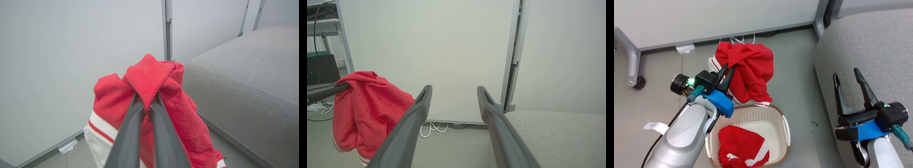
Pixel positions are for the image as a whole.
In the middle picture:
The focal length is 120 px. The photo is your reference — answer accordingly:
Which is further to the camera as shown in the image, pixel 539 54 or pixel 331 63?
pixel 331 63

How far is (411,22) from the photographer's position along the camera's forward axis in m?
0.607

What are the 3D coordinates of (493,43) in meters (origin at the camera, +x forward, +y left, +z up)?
(0.608, -0.204, 0.213)

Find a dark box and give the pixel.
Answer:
(321, 69)

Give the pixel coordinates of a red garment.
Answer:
(367, 109)

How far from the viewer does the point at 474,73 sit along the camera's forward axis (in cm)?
67.4

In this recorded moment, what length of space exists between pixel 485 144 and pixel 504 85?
1.268 feet

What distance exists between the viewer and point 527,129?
348 millimetres

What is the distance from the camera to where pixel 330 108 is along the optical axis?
1057 millimetres

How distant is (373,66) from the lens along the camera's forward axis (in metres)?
0.718

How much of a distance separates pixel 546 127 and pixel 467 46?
1.608 feet

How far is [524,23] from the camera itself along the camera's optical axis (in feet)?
1.836

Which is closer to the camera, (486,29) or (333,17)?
(486,29)

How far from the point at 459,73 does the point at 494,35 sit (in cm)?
27.8

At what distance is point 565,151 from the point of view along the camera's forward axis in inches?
10.01

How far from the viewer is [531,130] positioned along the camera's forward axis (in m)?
0.341

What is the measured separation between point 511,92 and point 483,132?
34.5cm

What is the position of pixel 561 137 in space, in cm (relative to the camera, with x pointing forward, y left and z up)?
(29.8, -28.9, -14.6)

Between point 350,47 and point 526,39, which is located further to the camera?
point 350,47
